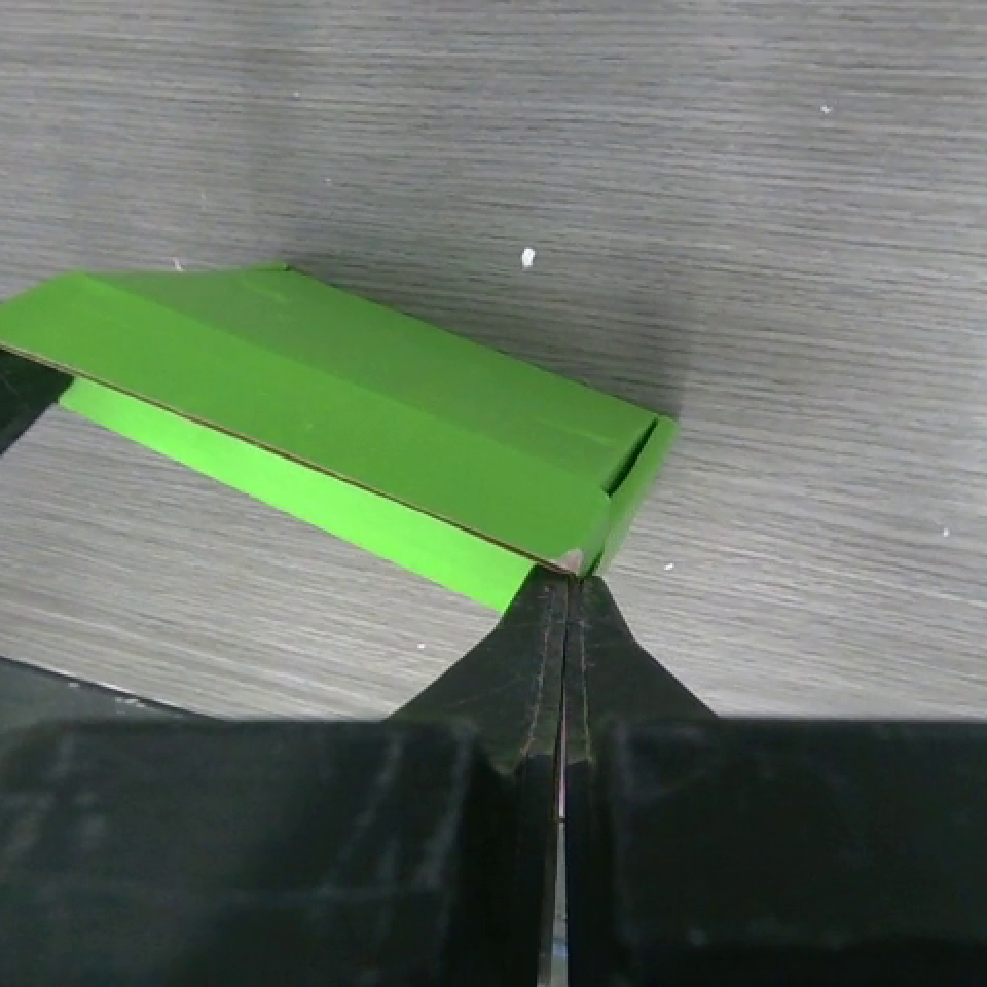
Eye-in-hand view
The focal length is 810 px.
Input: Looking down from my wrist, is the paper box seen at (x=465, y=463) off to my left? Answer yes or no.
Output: Yes
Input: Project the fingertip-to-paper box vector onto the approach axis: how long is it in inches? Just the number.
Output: 0.6
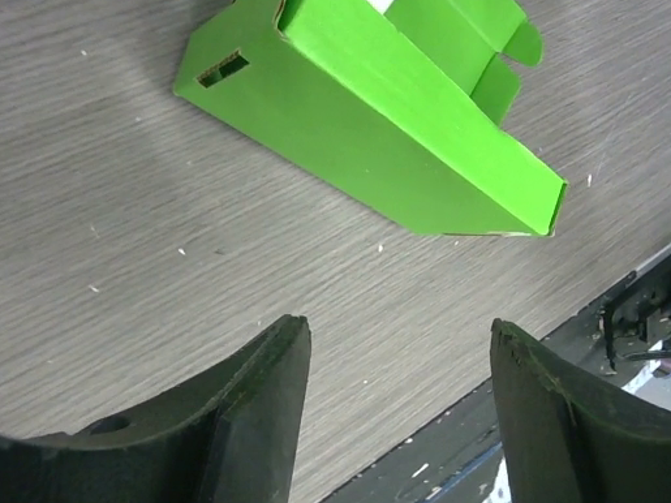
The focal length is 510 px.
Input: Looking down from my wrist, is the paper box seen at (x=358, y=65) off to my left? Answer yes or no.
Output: Yes
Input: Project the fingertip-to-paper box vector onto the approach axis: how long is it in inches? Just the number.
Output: 1.9
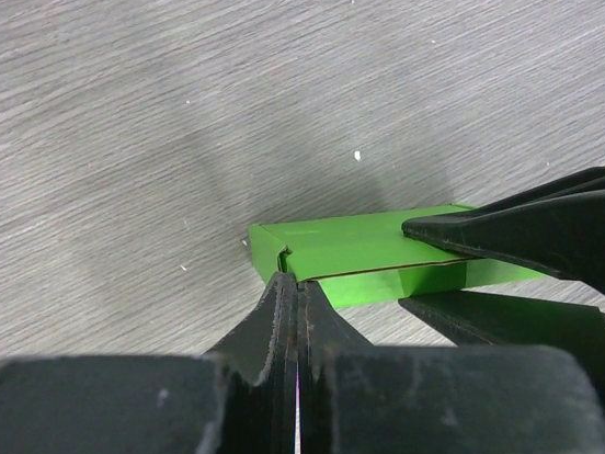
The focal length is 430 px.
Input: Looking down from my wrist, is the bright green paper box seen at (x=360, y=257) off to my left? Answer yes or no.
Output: No
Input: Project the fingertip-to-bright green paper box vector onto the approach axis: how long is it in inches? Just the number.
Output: 0.6
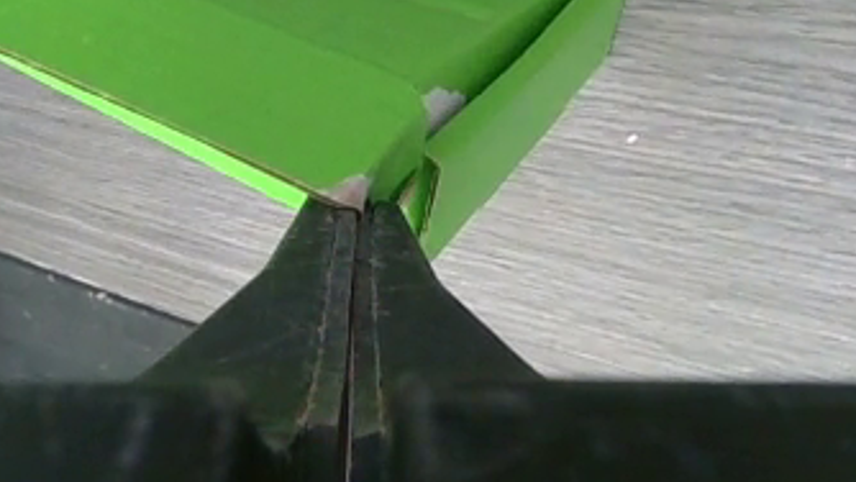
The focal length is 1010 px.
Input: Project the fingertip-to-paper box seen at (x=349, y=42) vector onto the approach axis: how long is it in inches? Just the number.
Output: 0.9
